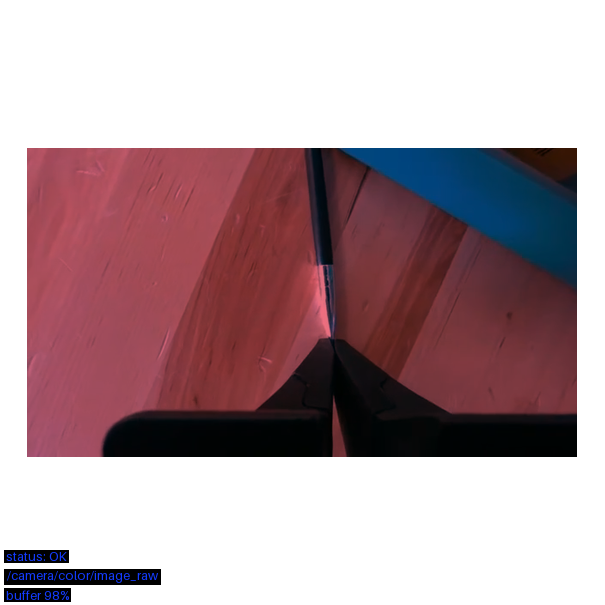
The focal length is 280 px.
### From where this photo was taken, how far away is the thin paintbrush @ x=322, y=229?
roughly 99mm

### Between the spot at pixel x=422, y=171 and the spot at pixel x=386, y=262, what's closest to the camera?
the spot at pixel x=422, y=171

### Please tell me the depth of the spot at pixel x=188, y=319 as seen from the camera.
roughly 105mm

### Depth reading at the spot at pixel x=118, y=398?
roughly 107mm

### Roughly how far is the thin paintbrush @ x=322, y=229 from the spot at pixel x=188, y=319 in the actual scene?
roughly 60mm

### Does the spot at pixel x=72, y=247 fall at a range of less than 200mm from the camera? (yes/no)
yes

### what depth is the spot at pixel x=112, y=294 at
roughly 104mm

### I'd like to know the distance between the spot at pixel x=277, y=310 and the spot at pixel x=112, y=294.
roughly 63mm

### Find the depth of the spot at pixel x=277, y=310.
roughly 105mm

